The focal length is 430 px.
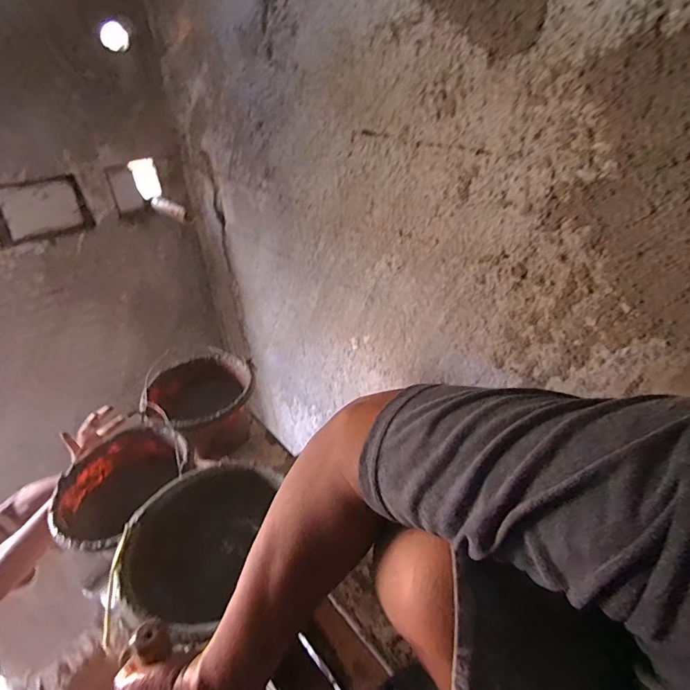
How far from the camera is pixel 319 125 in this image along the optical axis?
1068 mm

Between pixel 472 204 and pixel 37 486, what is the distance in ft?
4.564

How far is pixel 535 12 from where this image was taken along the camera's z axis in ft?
2.082

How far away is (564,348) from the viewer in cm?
80.5

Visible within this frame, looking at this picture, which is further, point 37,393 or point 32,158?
point 37,393

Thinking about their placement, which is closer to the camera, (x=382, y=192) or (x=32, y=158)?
(x=382, y=192)

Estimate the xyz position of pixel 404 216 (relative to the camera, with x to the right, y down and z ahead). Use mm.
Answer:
(136, -295, 983)

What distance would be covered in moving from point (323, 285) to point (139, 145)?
3.481 feet

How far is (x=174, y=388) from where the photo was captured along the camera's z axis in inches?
39.10

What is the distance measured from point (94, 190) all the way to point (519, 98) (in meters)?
1.646

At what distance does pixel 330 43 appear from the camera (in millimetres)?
956

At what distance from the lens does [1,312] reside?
1.683 meters

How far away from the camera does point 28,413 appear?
1.858 meters

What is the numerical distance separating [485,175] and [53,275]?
173.3 cm

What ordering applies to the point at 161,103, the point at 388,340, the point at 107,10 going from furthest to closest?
the point at 161,103, the point at 107,10, the point at 388,340

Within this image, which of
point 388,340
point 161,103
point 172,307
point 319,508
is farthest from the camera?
point 172,307

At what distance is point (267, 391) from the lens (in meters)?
2.090

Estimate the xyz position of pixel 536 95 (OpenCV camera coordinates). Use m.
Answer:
(0.303, -0.393, 0.675)

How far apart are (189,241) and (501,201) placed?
5.095ft

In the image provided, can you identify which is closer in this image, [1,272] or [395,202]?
[395,202]

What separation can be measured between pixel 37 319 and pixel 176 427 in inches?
52.51

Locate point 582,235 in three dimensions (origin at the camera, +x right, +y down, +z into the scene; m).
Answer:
(0.389, -0.180, 0.701)

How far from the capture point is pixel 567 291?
2.484 feet
